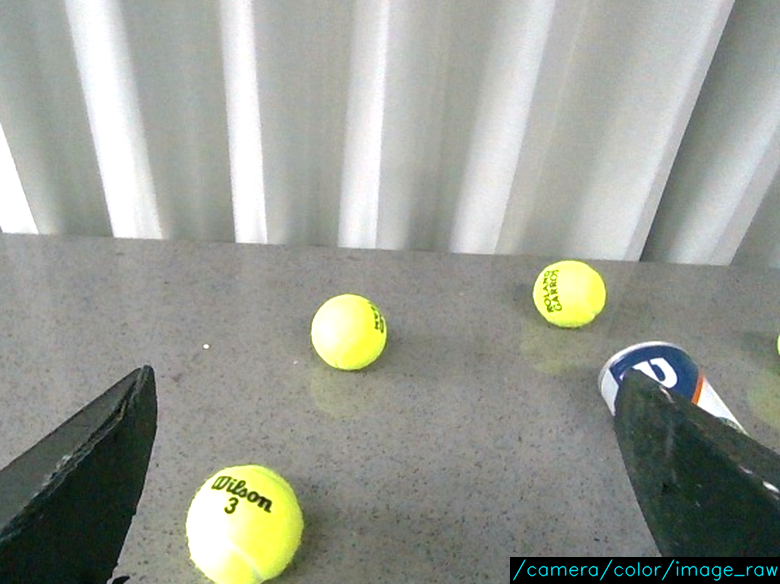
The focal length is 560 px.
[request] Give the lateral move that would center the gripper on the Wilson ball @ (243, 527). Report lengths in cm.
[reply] 5.6cm to the left.
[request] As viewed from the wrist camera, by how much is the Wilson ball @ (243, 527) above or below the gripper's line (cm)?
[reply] 20.7cm down.
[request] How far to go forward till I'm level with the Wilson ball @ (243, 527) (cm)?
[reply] 12.0cm.
